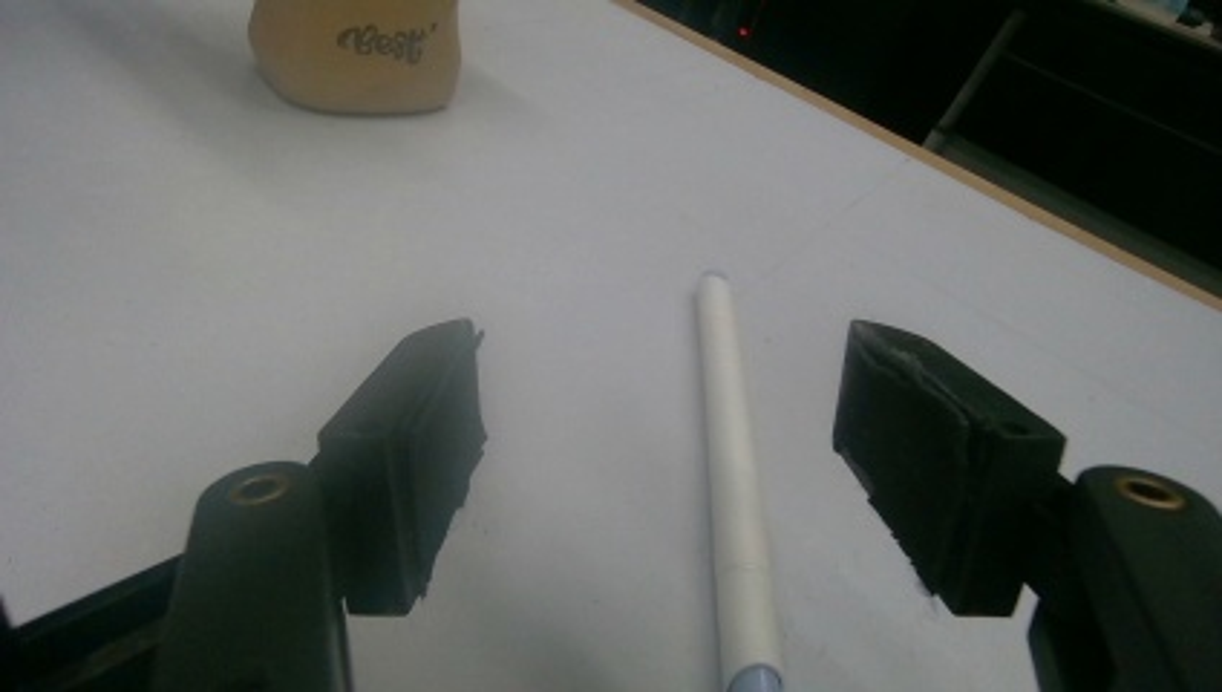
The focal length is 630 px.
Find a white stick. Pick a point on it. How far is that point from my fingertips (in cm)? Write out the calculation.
Where the fingertips would meet: at (659, 382), depth ≈ 11.2 cm
White stick: at (733, 477), depth ≈ 16.1 cm
Ahead = object depth − fingertip depth = 16.1 − 11.2 = 4.9 cm
Right of the fingertips ≈ 2.3 cm
Down from the fingertips ≈ 2.7 cm
Straight-line distance = √(ahead² + right² + down²) = √(4.9² + 2.3² + 2.7²) = 6.0 cm
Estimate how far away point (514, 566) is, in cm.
13.9
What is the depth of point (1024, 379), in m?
0.249
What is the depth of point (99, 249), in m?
0.176
